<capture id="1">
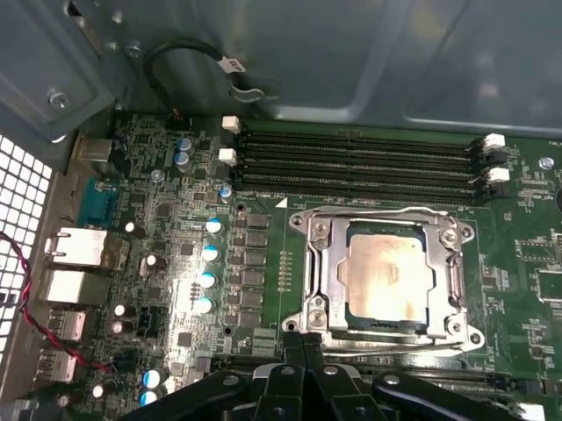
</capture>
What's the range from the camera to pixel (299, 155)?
0.20 meters
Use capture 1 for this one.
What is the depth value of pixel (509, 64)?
0.16 meters
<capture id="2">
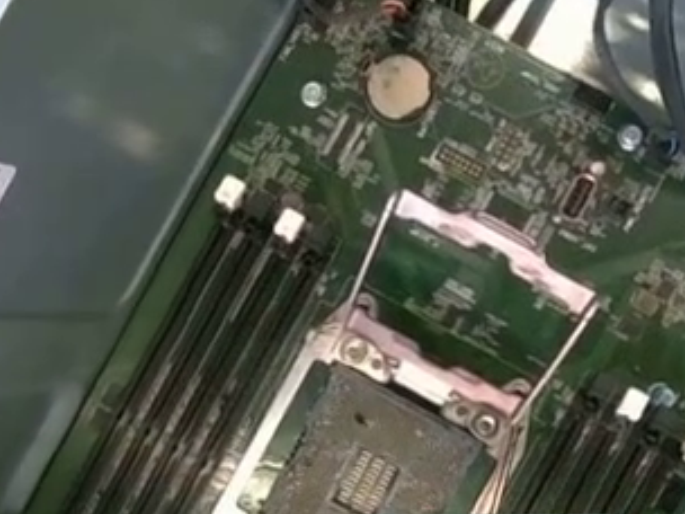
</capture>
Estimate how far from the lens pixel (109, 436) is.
0.29 meters
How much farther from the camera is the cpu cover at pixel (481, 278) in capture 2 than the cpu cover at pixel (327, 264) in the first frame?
0.10 meters
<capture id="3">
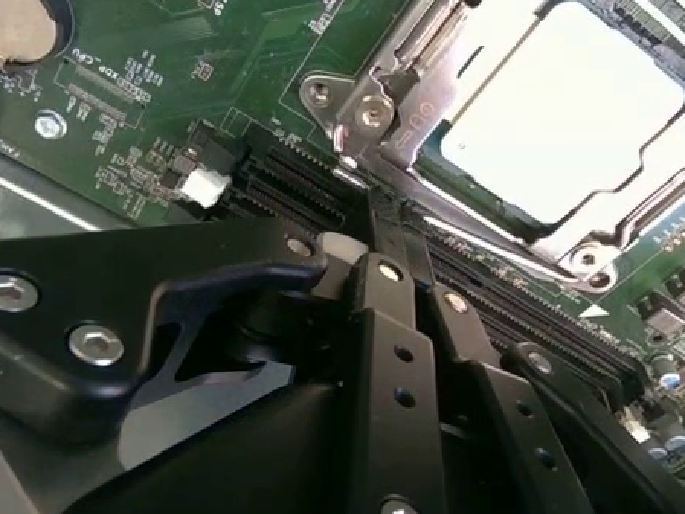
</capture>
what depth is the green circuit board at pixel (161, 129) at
0.15 meters
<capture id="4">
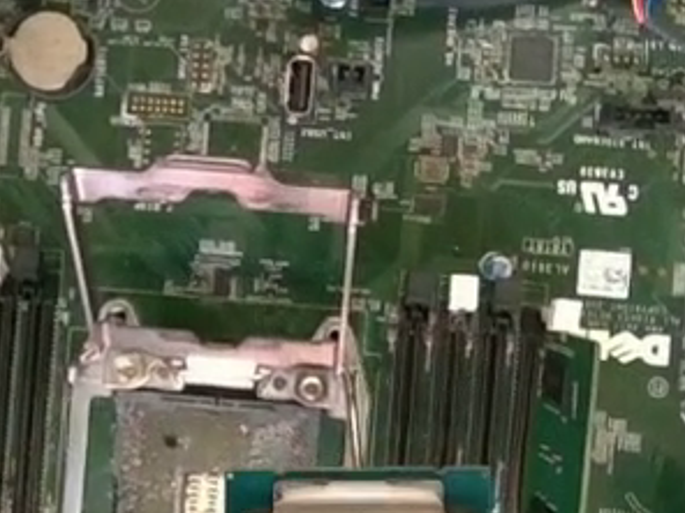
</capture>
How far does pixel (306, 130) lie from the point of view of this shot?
0.23 meters
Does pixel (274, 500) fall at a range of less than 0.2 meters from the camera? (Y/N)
Y
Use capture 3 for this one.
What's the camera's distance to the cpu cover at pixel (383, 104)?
0.14 meters
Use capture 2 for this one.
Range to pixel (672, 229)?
0.27 meters
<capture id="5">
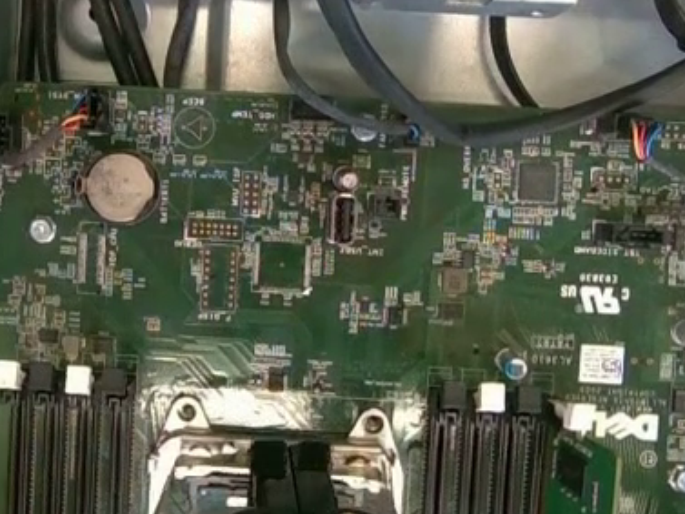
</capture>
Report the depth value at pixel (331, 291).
0.22 meters
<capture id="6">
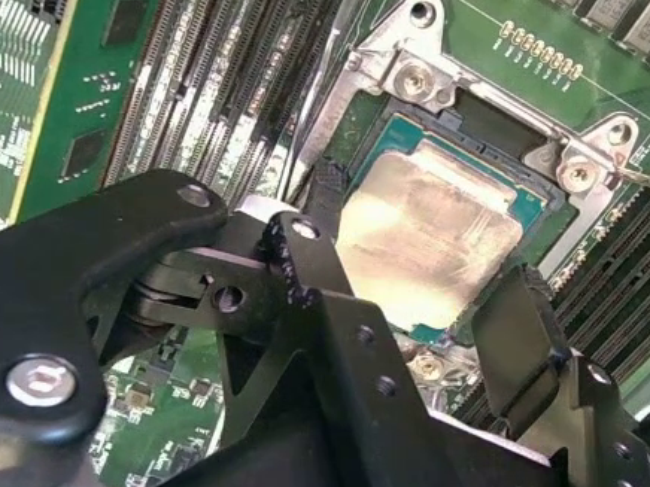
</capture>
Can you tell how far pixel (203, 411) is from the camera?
0.19 meters
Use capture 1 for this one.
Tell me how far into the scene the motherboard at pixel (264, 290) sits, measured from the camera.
0.18 meters
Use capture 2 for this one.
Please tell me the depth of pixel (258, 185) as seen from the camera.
0.29 meters
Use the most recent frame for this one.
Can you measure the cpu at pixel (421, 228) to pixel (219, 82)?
0.06 meters
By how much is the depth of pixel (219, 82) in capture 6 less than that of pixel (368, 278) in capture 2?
0.14 meters
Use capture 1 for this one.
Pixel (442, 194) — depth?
0.20 meters
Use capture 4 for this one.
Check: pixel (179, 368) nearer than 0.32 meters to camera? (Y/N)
Y
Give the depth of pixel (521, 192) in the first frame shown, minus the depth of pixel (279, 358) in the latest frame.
0.11 meters
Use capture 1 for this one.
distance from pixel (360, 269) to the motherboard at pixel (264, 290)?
0.05 meters
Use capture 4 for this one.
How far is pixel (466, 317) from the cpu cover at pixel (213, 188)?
0.07 meters
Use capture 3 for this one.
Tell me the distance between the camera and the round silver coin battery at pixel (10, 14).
0.13 meters
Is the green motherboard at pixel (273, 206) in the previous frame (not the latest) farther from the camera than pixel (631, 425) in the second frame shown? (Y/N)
N
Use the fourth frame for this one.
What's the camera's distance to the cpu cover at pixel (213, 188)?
0.23 meters
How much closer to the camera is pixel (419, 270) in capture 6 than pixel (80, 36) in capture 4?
0.07 meters
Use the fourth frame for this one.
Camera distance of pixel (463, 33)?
0.23 meters
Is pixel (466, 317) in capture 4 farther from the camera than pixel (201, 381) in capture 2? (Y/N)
N
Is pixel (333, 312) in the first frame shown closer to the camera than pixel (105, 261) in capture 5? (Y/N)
Y
